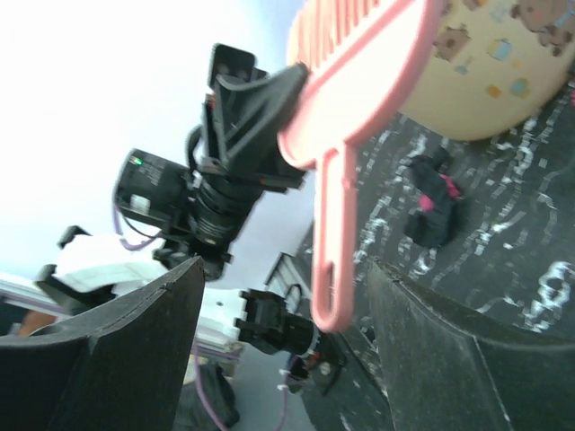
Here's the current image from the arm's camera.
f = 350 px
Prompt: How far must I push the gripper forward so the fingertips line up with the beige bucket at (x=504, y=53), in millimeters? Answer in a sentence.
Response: Depth-wise, along the approach, the beige bucket at (x=504, y=53) lies in front of the fingers by 264 mm.

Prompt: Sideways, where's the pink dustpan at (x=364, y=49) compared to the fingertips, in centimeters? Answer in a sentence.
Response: To be in line with the pink dustpan at (x=364, y=49), the fingertips should slide 3.5 cm right.

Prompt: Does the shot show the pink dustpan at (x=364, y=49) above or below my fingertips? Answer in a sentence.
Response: In the shot, the pink dustpan at (x=364, y=49) is above the fingertips.

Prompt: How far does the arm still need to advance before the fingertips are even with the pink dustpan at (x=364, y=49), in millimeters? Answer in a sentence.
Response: For the fingertips to be even with the pink dustpan at (x=364, y=49), the arm must advance 75 mm.

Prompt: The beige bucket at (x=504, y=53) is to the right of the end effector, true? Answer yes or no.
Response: yes

